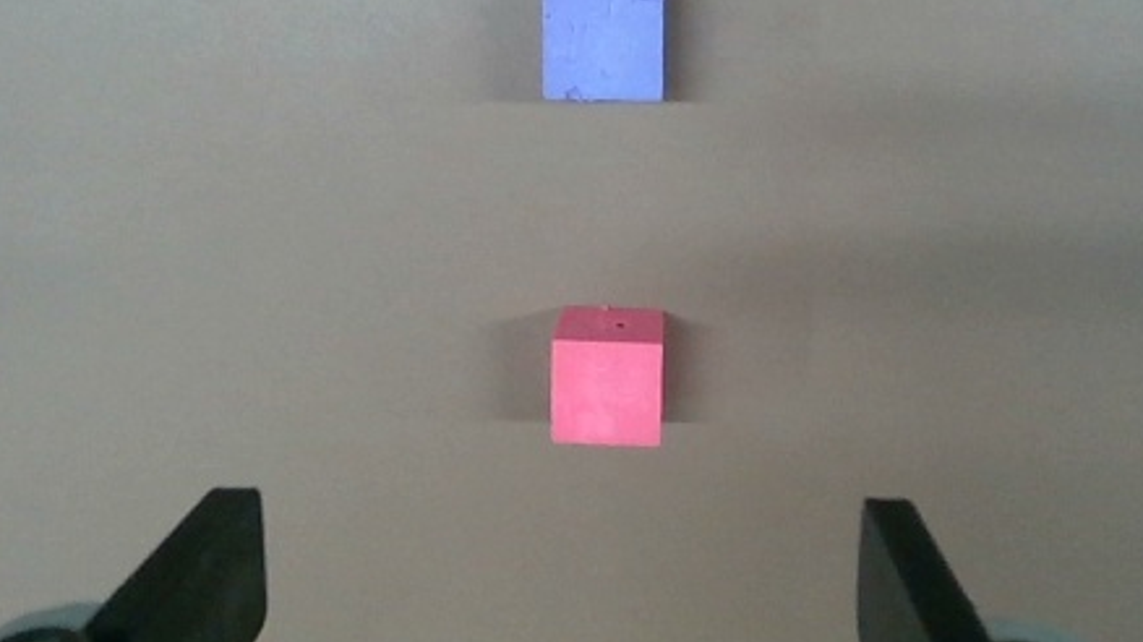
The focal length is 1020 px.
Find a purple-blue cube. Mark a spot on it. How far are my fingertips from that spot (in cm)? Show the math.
Where the fingertips would meet: at (563, 555), depth ≈ 16.4 cm
Purple-blue cube: at (604, 30), depth ≈ 51.5 cm
Ahead = object depth − fingertip depth = 51.5 − 16.4 = 35.1 cm
Right of the fingertips ≈ -0.1 cm
Down from the fingertips ≈ -13.5 cm
Straight-line distance = √(ahead² + right² + down²) = √(35.1² + (-0.1)² + (-13.5)²) = 37.6 cm
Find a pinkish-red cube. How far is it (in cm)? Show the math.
Position in the image: (609, 351)
Opposite edges: (605, 445), (609, 309)
Apparent span = √((609 − 605)² + (445 − 309)²) = 136 px
Real span ≈ 7.5 cm
Distance = focal length × real span / apparent span = 1020 × 7.5 / 136 = 56.2 cm
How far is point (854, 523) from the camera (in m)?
0.617
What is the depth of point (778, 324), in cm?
59.8
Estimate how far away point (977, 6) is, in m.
0.564
